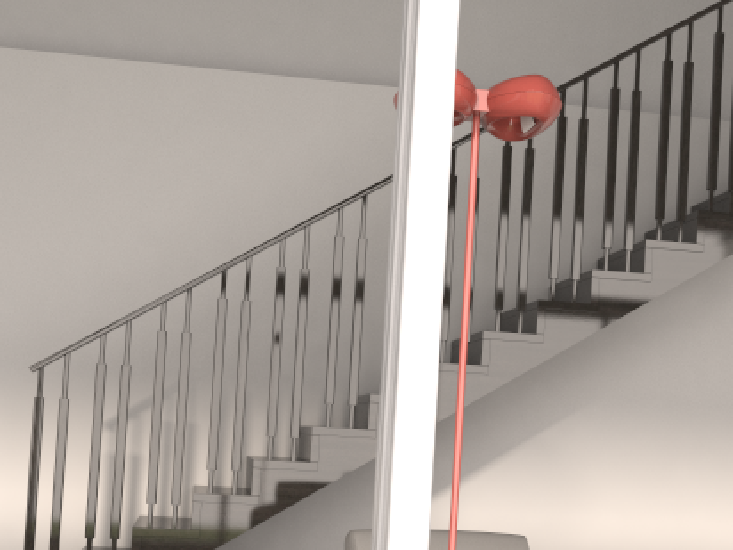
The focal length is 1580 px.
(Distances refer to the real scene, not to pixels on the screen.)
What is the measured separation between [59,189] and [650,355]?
3.42 meters

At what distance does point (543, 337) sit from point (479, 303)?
1.04 m

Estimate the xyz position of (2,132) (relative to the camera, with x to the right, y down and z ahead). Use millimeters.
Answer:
(-1929, -752, 8767)

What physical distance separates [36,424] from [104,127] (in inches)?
75.1

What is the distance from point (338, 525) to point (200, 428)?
932mm

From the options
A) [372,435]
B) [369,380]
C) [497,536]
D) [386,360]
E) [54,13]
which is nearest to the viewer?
[386,360]

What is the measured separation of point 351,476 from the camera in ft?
28.8

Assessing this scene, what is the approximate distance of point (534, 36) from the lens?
33.4 ft

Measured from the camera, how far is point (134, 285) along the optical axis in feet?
28.8

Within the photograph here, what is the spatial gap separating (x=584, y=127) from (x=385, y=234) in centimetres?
142

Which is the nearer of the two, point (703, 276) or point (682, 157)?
point (682, 157)

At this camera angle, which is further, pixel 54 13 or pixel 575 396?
pixel 54 13

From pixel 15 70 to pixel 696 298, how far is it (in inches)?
157

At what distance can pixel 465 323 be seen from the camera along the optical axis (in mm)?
3318

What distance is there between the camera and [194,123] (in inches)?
350

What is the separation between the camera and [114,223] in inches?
346

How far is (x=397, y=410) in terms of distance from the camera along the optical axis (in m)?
2.09

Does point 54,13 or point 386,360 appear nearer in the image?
point 386,360

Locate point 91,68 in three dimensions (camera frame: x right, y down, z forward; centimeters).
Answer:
(-147, -111, 885)

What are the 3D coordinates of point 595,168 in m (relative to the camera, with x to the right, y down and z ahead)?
(1.32, -0.62, 9.10)

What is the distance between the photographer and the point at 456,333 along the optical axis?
351 inches

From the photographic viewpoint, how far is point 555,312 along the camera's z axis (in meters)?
7.99

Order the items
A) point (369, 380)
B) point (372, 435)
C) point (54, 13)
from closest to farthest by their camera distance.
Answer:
point (372, 435)
point (369, 380)
point (54, 13)
